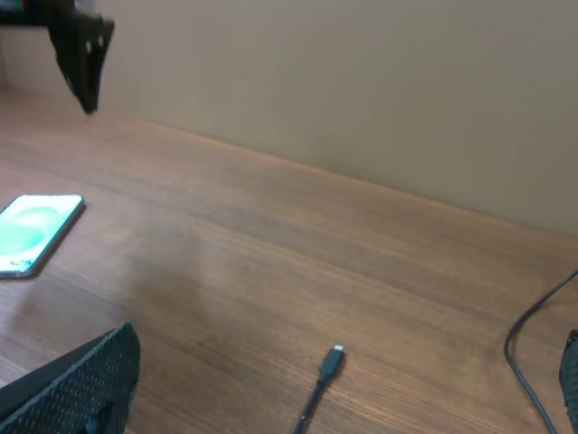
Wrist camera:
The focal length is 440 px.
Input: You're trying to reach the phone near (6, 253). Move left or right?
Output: Left
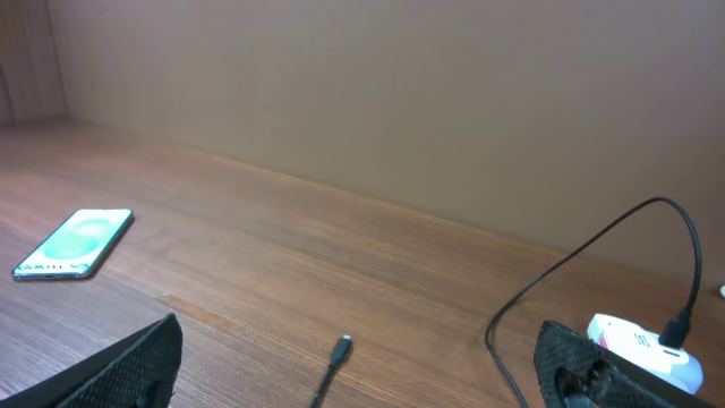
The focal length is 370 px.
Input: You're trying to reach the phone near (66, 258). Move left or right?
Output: Left
